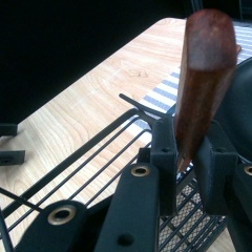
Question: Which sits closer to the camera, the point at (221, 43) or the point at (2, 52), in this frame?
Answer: point at (221, 43)

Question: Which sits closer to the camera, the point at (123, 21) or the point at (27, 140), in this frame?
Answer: point at (27, 140)

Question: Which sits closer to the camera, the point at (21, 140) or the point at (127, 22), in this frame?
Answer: point at (21, 140)

